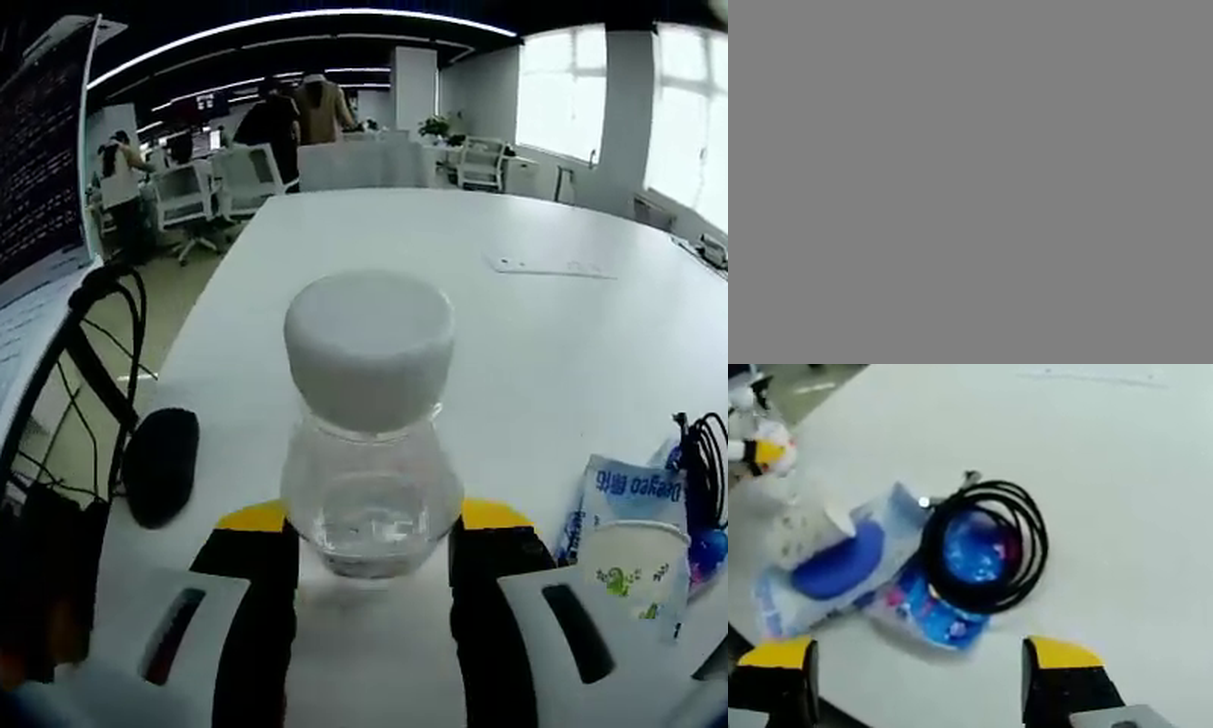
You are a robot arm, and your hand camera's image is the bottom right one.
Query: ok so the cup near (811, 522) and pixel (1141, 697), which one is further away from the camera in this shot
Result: The cup near (811, 522) is more distant.
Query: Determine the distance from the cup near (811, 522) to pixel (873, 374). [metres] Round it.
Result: Around 0.59 metres, point to point.
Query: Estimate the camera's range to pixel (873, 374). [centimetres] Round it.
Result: The camera is 67 centimetres from pixel (873, 374).
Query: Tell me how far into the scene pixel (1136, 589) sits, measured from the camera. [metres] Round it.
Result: It's roughly 0.24 metres from the lens.
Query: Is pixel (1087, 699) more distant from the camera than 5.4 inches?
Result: No.
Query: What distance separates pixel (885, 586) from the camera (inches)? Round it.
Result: I'd estimate 10 inches.
